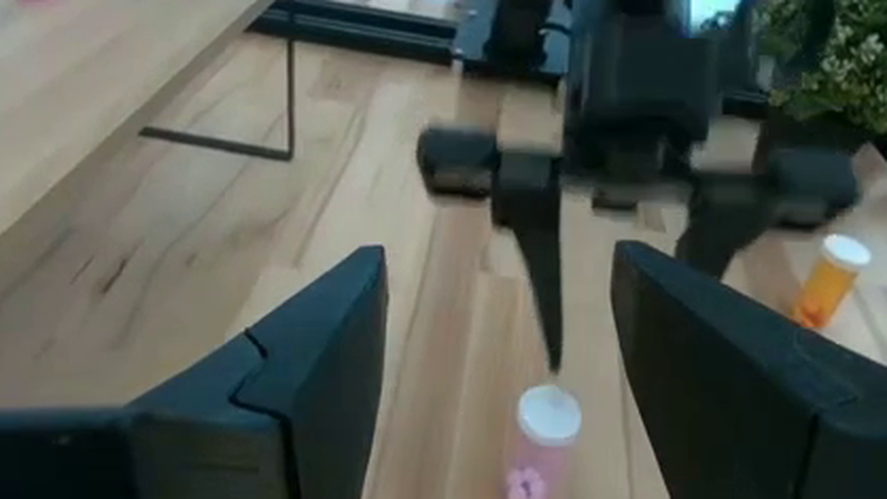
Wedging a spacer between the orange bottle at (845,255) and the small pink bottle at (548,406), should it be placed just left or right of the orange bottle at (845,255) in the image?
left
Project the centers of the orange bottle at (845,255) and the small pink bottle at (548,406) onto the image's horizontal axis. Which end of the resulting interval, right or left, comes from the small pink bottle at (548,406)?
left
